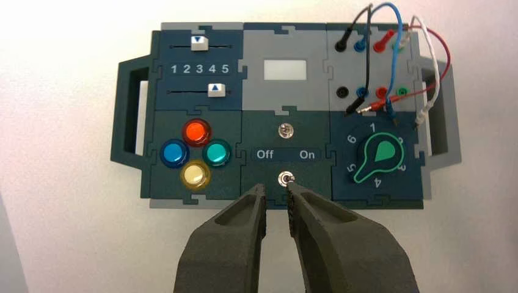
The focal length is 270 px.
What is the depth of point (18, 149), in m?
0.383
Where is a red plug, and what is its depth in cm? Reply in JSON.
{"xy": [380, 44], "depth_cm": 29.9}
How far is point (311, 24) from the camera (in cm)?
31.3
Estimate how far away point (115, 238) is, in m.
0.366
